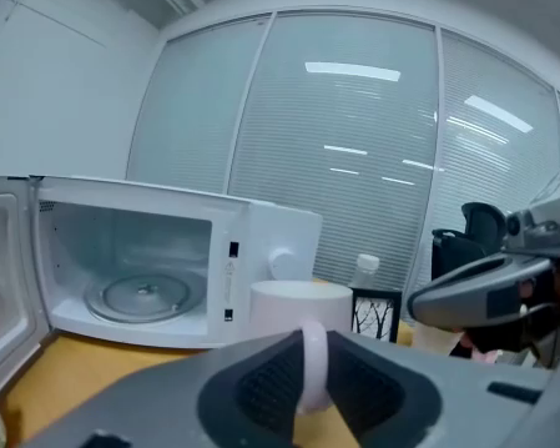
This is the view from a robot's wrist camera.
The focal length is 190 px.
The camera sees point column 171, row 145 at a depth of 50.6 inches.
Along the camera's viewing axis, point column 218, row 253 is 10.0 inches out.
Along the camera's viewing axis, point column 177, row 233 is 19.1 inches out.
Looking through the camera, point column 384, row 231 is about 33.0 inches away.
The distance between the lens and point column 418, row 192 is 30.5 inches.
